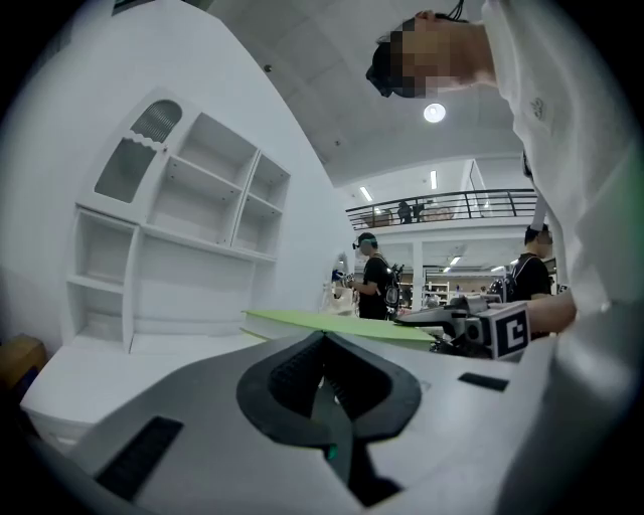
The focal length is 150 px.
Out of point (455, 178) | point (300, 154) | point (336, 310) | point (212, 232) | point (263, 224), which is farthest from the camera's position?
point (455, 178)

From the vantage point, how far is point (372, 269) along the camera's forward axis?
141.7 cm

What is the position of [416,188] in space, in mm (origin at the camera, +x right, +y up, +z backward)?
(3393, 2517, -4747)

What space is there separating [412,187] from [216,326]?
6.348 meters

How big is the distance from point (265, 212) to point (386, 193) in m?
5.641

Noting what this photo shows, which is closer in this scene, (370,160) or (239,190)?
(239,190)

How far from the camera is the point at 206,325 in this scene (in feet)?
2.380

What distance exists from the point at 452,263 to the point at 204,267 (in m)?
6.210

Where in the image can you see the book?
[332,324]

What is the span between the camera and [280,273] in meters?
1.221

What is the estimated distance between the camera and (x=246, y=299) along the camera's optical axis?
96.6cm

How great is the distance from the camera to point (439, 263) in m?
4.409

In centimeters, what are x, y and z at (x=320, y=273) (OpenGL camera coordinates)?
(-2.6, -17.4, -168.6)

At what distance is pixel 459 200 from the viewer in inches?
130.52

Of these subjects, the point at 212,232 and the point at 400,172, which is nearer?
the point at 212,232

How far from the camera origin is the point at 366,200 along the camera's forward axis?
18.713 feet

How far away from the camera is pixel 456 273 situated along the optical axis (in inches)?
170.35

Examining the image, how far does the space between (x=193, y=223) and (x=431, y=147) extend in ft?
19.823
